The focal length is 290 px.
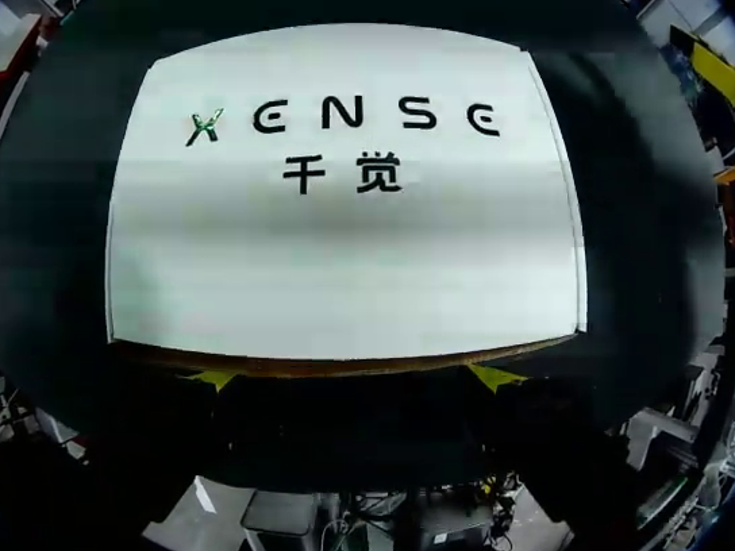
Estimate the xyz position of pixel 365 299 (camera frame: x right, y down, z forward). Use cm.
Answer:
(-0.1, 0.7, 8.8)

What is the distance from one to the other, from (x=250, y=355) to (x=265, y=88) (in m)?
0.098

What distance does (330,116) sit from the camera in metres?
0.088

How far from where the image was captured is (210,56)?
88mm

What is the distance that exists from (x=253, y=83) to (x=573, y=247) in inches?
5.64

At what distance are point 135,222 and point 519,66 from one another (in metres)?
0.181

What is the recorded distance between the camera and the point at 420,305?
8.9cm

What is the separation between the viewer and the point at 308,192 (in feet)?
0.285

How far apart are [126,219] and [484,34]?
23.9 cm

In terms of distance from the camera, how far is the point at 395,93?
0.089 m

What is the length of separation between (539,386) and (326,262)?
0.246 feet

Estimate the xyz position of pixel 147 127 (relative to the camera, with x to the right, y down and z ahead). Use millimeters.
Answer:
(-98, -65, 86)

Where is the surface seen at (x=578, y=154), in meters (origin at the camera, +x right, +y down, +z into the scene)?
(0.138, -0.076, 0.135)

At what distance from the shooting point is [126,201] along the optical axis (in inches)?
3.35

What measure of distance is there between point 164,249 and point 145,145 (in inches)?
2.03

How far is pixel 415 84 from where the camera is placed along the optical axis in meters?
0.090

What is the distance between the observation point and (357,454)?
0.128 metres

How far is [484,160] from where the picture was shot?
92 millimetres
